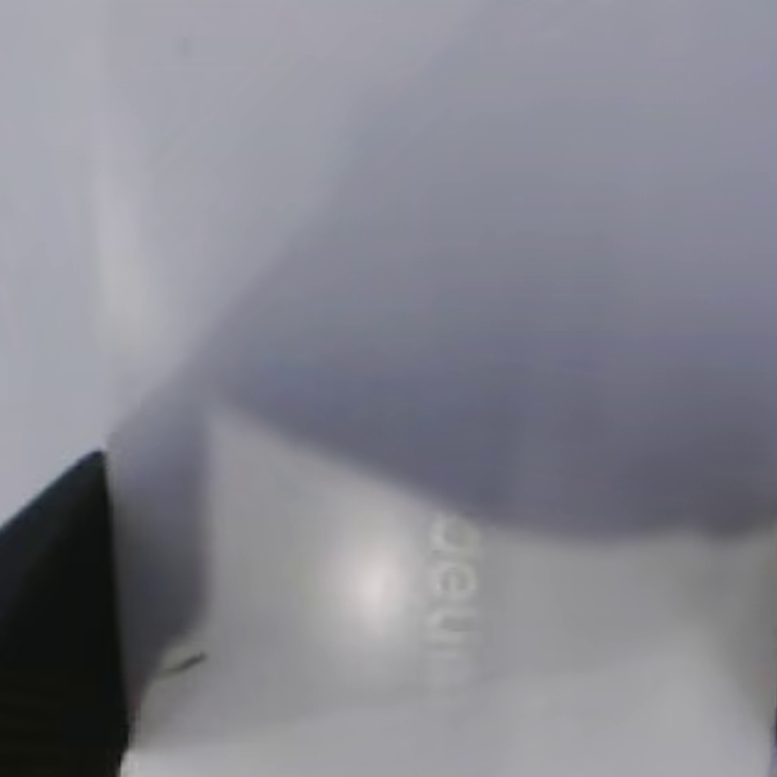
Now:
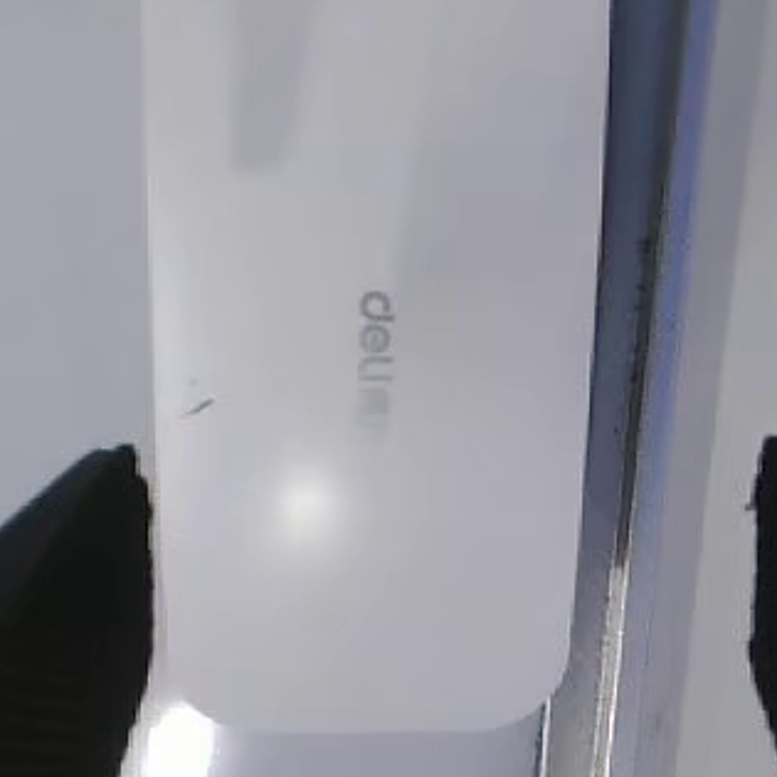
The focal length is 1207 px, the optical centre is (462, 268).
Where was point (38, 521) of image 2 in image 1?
on the gripper
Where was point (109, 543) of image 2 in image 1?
on the gripper
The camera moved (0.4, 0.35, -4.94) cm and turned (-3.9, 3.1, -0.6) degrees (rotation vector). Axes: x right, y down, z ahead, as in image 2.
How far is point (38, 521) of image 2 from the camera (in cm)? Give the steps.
Match in image 1: it moves with the camera, so can't triangulate
Depth ≈ 10.0 cm
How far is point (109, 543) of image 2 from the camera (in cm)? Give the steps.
Match in image 1: it moves with the camera, so can't triangulate
Depth ≈ 10.6 cm
